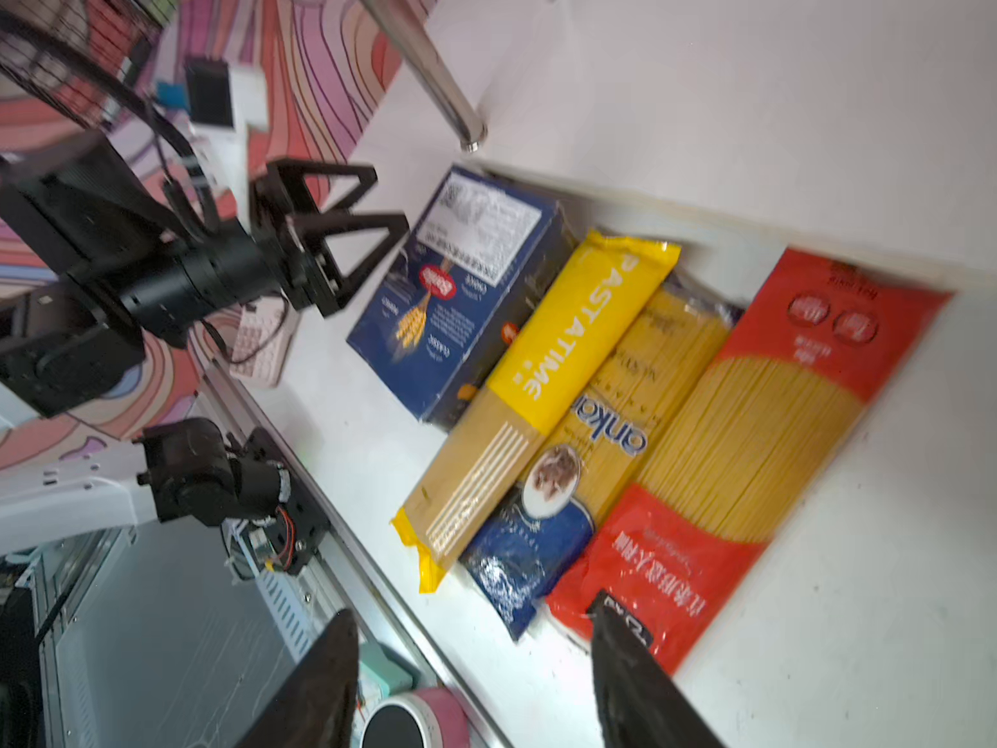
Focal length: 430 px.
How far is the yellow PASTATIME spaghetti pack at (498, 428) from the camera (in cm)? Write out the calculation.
Physical span ≈ 28.9 cm
Edge pixels: (418, 539), (638, 239)
Span in the image = √((638 - 418)² + (539 - 239)²) = 372 px
Distance from the camera = focal length × physical span / span in the image = 430 × 28.9 / 372 = 33.4 cm
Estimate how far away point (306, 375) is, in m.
0.569
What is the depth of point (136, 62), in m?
0.418
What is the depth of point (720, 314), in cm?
30.9
